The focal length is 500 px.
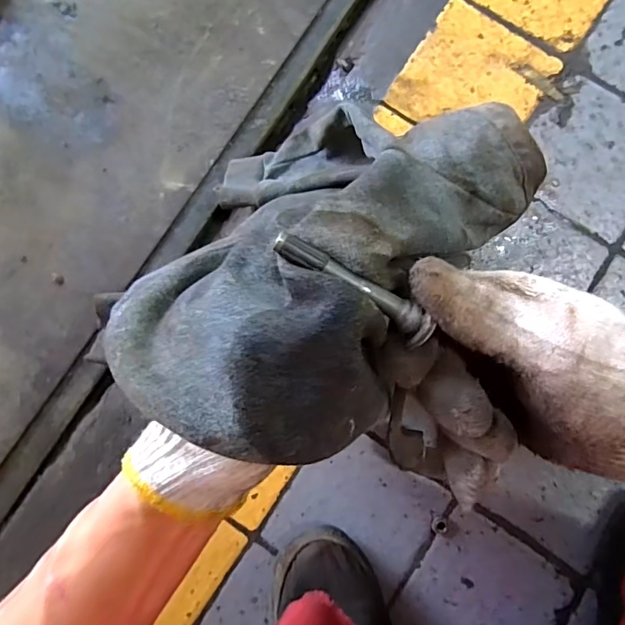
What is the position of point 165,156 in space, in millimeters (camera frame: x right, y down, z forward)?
(-169, -185, 587)

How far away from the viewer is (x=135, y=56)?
59.3 cm

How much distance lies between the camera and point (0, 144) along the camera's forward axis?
0.608m

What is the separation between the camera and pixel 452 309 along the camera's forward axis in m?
0.202

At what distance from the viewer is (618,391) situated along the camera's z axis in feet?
0.621

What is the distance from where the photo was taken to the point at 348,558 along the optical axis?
1.631 feet

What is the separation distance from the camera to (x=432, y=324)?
0.206 metres

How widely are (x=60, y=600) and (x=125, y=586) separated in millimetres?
28

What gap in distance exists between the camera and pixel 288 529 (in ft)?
1.774

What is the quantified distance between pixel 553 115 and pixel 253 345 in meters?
0.481

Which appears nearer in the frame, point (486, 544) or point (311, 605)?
point (311, 605)

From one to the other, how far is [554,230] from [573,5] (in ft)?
0.839

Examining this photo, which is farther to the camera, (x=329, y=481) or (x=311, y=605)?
(x=329, y=481)

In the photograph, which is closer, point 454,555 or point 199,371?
point 199,371

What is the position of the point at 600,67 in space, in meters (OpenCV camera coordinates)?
(0.323, -0.275, 0.505)

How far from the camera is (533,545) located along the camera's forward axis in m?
0.511

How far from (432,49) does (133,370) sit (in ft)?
1.594

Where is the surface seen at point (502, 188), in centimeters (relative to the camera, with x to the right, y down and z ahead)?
(15.0, -9.8, 36.9)

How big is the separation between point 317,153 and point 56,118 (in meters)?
0.319

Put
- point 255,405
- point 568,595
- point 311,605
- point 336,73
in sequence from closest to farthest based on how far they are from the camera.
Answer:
point 255,405 < point 311,605 < point 568,595 < point 336,73

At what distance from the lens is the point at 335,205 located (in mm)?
219

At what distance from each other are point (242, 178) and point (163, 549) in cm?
38.4

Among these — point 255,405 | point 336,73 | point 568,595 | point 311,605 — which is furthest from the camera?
point 336,73
